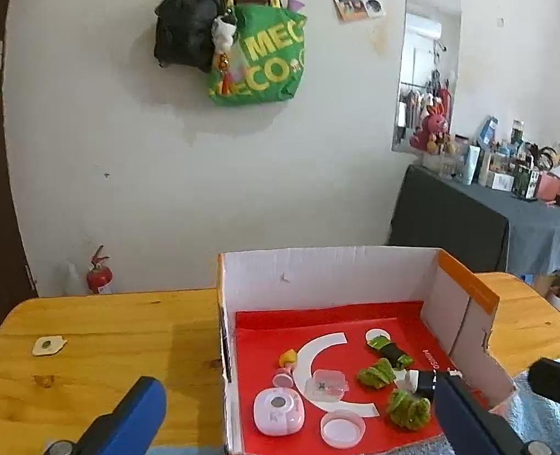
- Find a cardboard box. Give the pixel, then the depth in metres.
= (x=326, y=276), 0.41m
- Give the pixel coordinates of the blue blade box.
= can't see any blue blade box
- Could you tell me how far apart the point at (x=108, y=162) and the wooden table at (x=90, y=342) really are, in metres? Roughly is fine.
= 1.11
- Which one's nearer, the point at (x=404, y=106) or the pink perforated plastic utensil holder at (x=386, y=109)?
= not in frame
